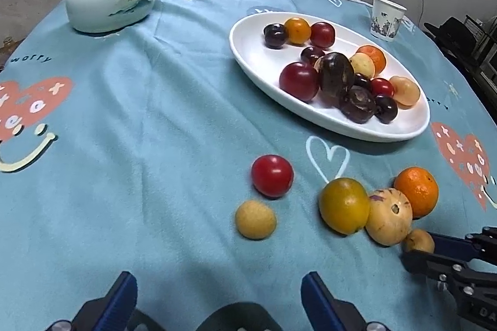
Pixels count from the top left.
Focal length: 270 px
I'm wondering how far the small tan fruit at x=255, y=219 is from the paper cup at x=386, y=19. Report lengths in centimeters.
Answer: roughly 49 centimeters
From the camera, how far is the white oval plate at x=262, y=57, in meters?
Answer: roughly 0.28 meters
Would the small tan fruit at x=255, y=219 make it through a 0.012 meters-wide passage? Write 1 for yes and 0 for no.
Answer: 0
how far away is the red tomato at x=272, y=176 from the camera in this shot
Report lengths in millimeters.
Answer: roughly 183 millimeters
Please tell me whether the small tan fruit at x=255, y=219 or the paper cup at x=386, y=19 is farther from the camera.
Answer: the paper cup
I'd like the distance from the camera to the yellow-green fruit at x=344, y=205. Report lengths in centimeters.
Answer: roughly 17 centimeters
